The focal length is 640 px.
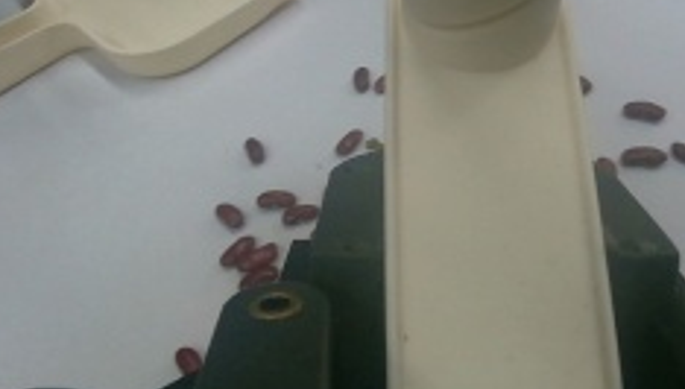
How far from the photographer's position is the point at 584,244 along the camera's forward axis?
75mm

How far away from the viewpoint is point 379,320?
79 millimetres

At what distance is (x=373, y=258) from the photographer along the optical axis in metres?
0.080

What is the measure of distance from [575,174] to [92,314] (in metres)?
0.225

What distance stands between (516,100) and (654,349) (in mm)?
37

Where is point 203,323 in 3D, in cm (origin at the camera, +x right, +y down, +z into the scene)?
(-5.1, 4.9, 24.7)

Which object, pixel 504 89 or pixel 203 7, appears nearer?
pixel 504 89

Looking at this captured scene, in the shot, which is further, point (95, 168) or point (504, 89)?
point (95, 168)

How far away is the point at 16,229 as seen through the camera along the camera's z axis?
0.974 feet

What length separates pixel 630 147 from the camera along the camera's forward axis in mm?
260

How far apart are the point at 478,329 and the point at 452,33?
4.1 centimetres

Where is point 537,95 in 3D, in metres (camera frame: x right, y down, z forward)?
(0.027, -0.014, 0.085)

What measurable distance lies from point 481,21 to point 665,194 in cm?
19.3

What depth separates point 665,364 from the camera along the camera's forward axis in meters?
0.072

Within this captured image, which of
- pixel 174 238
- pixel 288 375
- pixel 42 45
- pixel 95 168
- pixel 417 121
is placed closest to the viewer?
pixel 288 375

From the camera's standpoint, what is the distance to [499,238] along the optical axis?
77 millimetres

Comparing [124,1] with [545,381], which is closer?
[545,381]

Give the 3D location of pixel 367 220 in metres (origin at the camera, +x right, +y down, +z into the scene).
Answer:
(0.004, 0.004, 0.089)

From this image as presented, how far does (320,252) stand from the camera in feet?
0.268

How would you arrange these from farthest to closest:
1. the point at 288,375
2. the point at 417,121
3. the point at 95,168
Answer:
the point at 95,168, the point at 417,121, the point at 288,375

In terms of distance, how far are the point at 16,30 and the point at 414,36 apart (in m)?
0.344

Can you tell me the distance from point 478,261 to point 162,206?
0.233m

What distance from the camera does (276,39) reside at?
351 mm
